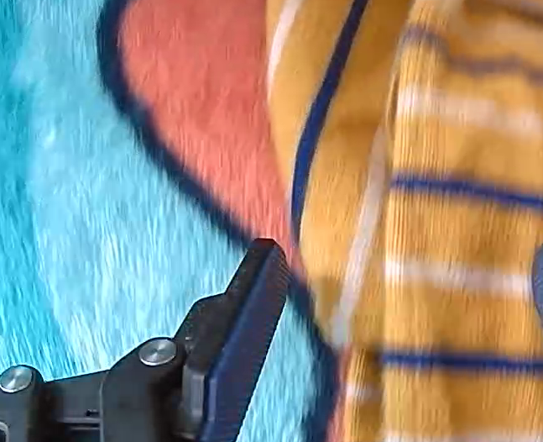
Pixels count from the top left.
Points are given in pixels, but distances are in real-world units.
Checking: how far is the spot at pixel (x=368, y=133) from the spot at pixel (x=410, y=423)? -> 0.081 m.
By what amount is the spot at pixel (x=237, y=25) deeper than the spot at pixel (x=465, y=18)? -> 0.030 m.
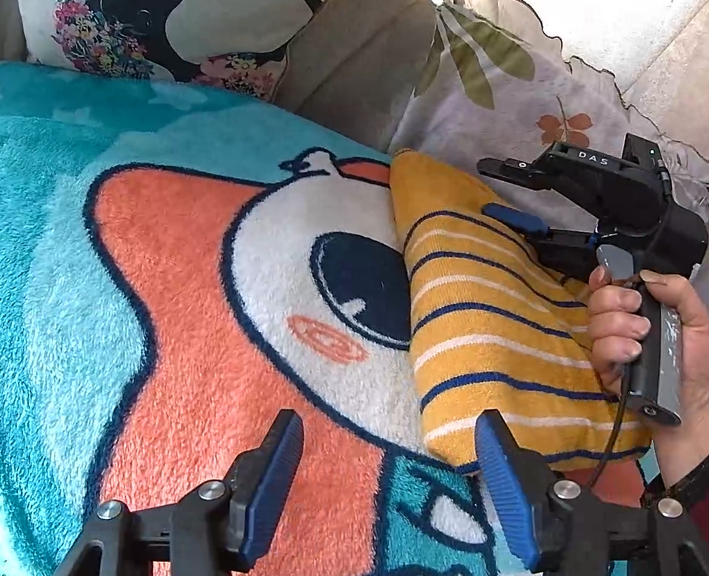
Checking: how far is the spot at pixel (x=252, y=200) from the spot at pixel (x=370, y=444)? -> 0.179 m.
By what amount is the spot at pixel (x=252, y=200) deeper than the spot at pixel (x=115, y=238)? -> 0.066 m.
